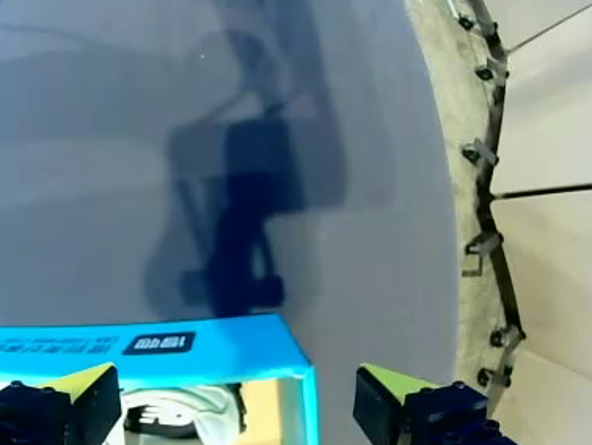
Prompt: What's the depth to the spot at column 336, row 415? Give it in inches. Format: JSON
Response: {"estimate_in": 13.6}

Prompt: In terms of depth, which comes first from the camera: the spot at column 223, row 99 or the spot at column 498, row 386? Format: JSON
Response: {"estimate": "spot at column 223, row 99"}

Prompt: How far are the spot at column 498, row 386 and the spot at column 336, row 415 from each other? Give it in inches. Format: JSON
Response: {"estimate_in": 58.5}

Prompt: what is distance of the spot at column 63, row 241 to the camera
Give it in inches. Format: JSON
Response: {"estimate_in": 11.4}

